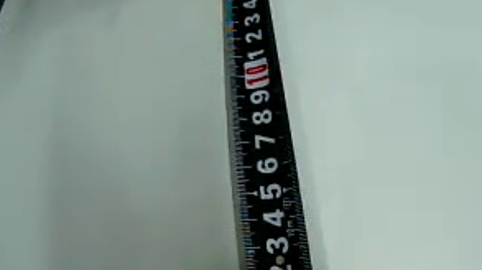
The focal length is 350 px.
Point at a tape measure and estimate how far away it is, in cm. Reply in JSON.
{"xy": [268, 201], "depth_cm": 11.9}
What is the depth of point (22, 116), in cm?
15.4
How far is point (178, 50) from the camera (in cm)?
16.1
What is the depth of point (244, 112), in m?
0.132
